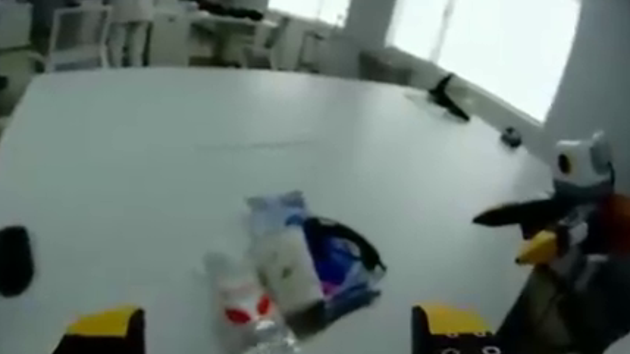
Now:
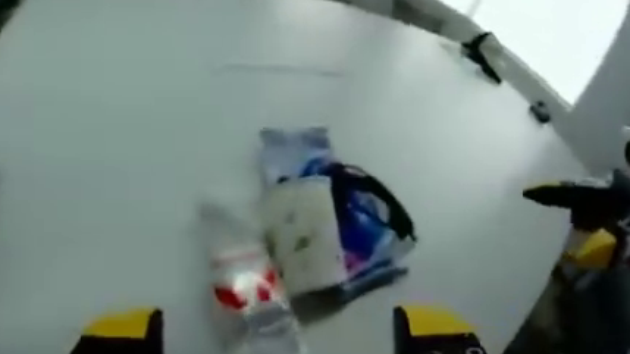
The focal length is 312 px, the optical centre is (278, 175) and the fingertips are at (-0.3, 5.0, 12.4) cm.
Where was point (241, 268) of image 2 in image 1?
[242, 294]
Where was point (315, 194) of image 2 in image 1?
[290, 238]
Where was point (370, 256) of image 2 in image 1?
[343, 281]
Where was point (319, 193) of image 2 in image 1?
[294, 237]
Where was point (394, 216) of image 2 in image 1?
[364, 252]
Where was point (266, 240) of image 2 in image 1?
[260, 275]
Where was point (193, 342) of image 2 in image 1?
out of view
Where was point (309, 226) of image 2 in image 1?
[289, 260]
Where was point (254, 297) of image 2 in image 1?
[255, 313]
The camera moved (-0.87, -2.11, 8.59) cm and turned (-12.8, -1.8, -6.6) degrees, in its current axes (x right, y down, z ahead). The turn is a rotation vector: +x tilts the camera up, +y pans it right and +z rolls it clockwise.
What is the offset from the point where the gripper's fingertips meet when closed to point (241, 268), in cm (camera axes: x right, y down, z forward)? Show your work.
In image 1: (242, 294)
Lens distortion: too large to triangulate
Estimated depth ~ 21.0 cm
Right of the camera ~ -2.6 cm
Down from the camera ~ 6.5 cm
Offset = (right, down, depth) - fingertips = (-2.6, 6.5, 21.0) - (-0.3, 5.0, 12.4) = (-2.3, 1.5, 8.6) cm
Would the fingertips close on that exact spot? no
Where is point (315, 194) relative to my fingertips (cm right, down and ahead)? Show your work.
In image 1: (290, 238)
Lens distortion: small
Corrected for the turn = (290, 238) rotated by (12.8, 1.8, 6.6) degrees = (296, 169)
Parallax in y = 169 - 194 = -25 px
Pixels from centre = 169 - 175 = -6 px
Depth = (focal length * move down - pixels from centre * move ahead) / parallax = (312 * (-2.11) - (-6) * 8.59) / (-25) = (-658.32 - (-51.54)) / (-25) = -606.78 / (-25) = 24.3 cm
Right of the camera = (x - centre x) * depth / focal length = (315 - 278) * 24.3 / 312 = 2.9 cm
Down from the camera = (y - centre y) * depth / focal length = (194 - 175) * 24.3 / 312 = 1.5 cm
Offset = (right, down, depth) - fingertips = (2.9, 1.5, 24.3) - (-0.3, 5.0, 12.4) = (3.2, -3.5, 11.9) cm
Would the fingertips close on that exact spot? no
